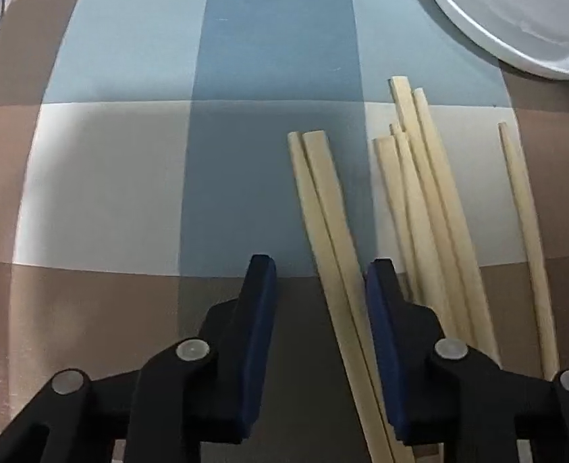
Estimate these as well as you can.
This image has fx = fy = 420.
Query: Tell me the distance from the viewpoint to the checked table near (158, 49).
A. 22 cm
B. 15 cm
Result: B
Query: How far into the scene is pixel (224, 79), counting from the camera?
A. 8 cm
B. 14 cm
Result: B
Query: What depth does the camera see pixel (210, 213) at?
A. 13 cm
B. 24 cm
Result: A
